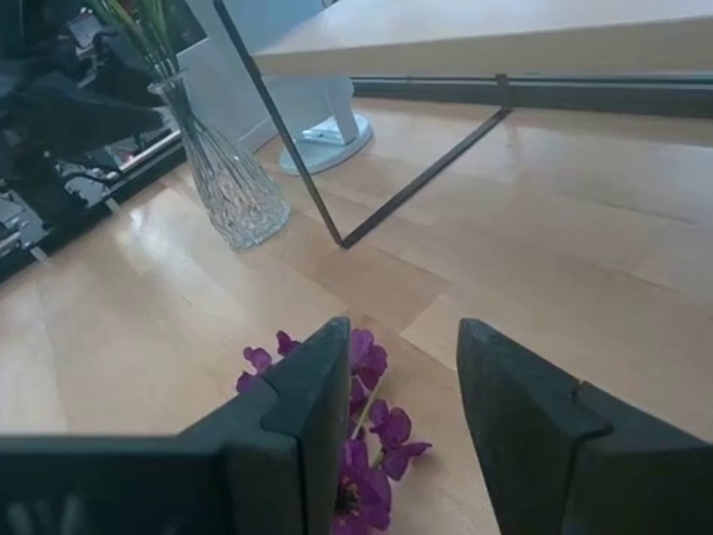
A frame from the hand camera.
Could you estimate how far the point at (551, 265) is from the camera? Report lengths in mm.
267 millimetres

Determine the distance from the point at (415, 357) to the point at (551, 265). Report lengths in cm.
9 centimetres

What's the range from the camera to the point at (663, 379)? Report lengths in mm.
194 millimetres

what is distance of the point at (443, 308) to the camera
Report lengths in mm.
274 millimetres

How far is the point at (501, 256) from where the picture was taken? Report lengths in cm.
29 centimetres

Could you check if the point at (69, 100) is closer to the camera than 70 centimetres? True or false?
true

